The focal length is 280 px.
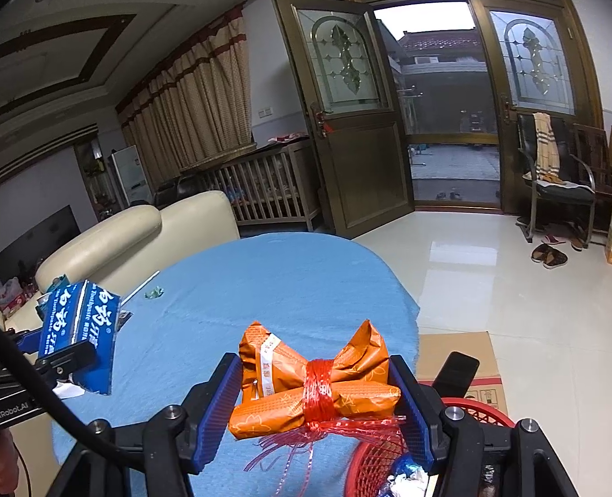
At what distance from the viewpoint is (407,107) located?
2.24m

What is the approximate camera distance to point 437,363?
0.50 meters

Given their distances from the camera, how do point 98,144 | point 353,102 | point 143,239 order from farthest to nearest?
point 98,144 → point 353,102 → point 143,239

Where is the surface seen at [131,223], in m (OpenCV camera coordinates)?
(-0.605, -0.106, 0.824)

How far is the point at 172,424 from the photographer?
6.0 centimetres

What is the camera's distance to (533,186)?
134.7 cm

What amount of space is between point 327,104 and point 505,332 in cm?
180.1

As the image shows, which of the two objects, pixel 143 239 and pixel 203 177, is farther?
pixel 203 177

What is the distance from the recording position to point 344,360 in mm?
102

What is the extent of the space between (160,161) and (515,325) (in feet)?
14.84

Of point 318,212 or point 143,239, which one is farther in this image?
point 318,212

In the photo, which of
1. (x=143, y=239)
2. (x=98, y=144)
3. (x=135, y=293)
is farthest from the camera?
(x=98, y=144)

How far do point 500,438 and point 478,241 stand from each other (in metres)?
2.06

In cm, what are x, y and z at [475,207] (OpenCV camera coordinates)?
(160.6, -44.4, 227.5)

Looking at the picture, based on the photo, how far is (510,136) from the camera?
1.72 metres

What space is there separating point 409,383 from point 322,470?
0.23 meters

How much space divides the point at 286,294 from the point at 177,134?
3.67 meters

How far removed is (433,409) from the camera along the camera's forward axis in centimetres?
7.0

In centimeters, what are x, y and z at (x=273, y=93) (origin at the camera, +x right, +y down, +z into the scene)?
(-33.8, -164.8, 258.0)

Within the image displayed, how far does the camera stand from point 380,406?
0.08 meters

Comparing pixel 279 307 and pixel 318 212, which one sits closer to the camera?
pixel 279 307

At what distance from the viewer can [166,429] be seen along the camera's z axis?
57 mm

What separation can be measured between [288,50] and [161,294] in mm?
1787
